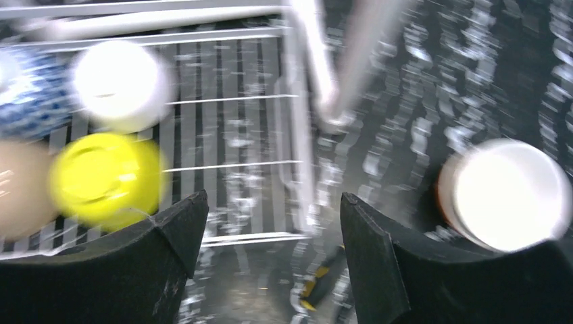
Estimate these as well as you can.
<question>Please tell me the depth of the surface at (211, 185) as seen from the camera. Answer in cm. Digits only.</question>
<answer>38.5</answer>
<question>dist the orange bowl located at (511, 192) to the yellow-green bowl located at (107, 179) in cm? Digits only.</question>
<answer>42.1</answer>
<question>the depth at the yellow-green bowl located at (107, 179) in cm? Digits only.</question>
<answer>28.8</answer>
